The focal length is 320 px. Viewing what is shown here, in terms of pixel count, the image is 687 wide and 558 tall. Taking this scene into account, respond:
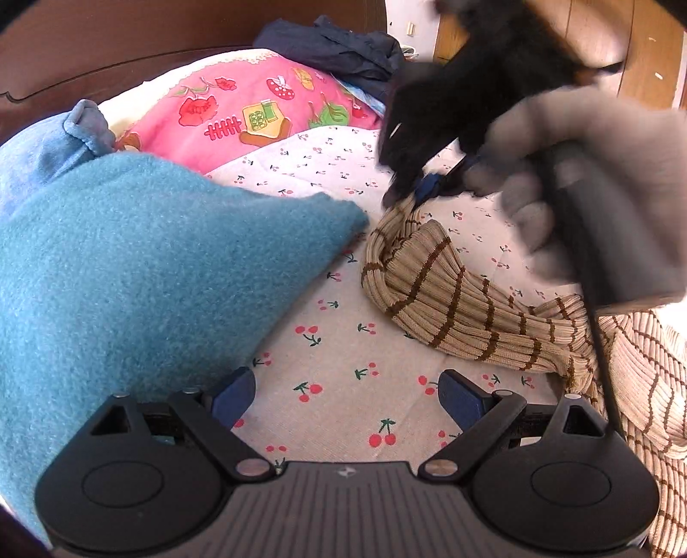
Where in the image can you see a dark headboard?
(128, 47)

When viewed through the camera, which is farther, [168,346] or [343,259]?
[343,259]

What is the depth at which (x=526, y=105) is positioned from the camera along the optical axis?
89 mm

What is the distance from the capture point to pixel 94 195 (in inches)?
6.38

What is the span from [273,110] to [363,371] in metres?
0.35

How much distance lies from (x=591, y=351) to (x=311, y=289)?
0.687 ft

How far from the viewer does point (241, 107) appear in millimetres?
330

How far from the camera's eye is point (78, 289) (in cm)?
11.1

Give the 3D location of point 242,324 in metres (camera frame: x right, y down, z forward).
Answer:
(-0.049, 0.013, 0.148)

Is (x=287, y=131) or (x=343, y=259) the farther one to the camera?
(x=287, y=131)

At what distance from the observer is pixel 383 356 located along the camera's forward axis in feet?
0.57

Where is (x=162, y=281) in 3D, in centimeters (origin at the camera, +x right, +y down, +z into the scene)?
(-8.1, -0.7, 12.5)

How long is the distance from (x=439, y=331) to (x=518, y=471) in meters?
0.13

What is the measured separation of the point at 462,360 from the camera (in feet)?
0.59

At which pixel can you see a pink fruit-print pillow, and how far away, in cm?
(241,112), 32.8 cm

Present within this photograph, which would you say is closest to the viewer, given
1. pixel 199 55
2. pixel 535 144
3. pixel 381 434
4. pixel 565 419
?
pixel 565 419

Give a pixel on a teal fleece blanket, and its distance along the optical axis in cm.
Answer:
(142,274), 12.3 cm

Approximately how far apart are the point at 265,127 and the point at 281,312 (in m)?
0.28

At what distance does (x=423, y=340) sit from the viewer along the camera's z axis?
0.597 ft

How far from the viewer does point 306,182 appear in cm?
30.8

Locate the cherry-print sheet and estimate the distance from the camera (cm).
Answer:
(343, 356), 17.4 cm
